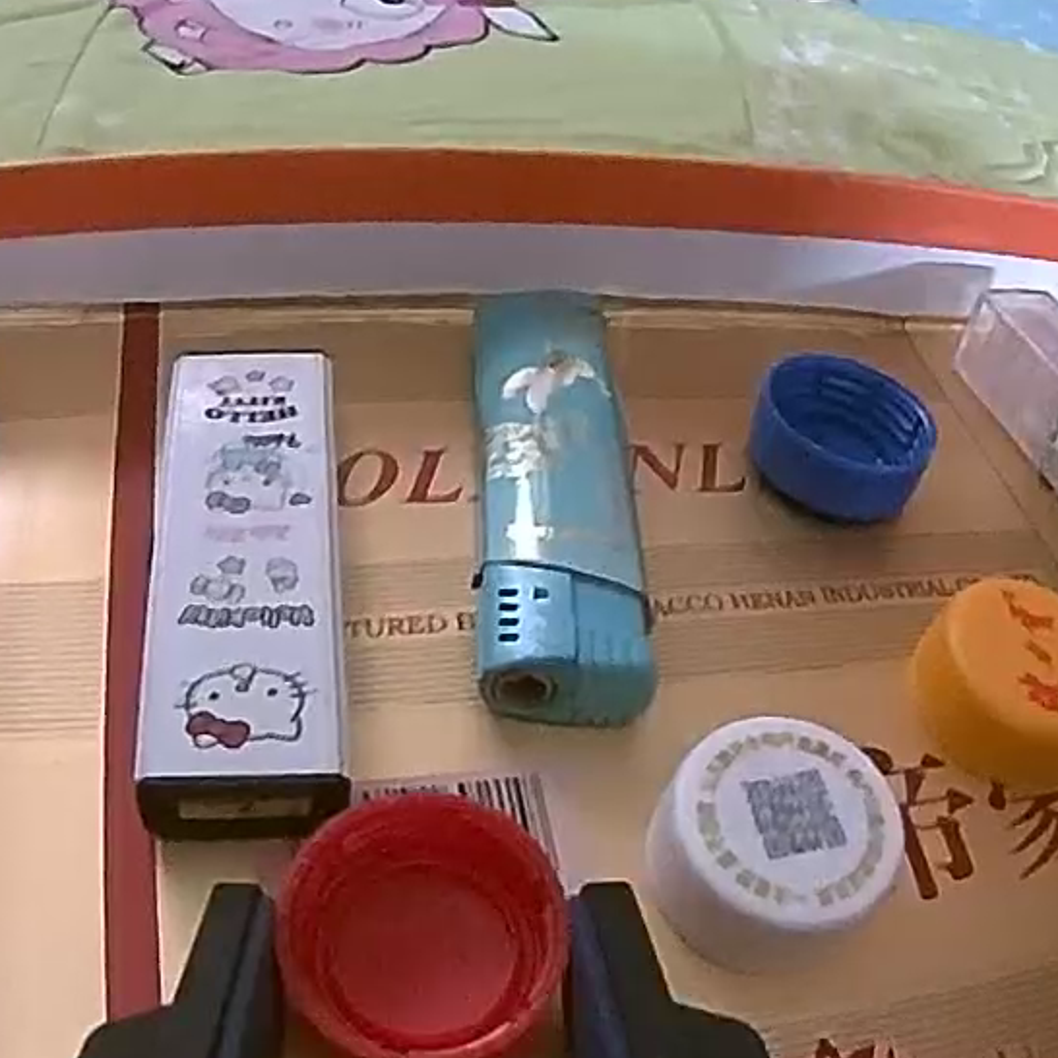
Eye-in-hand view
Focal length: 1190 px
If a robot used the yellow cap at (1016, 688)'s position as its estimate of where the teal lighter is, which way would that estimate be off in the image, right or left?
right
Which way must the camera pan, right or left, for the yellow cap at (1016, 688) to leave the frame without ever passing the middle?
left
